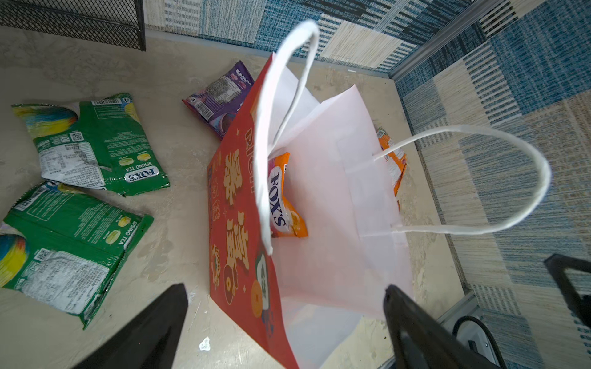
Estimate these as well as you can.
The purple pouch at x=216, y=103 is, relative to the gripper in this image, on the left.
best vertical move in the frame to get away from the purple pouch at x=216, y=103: down
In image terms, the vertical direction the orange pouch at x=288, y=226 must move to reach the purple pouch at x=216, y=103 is up.
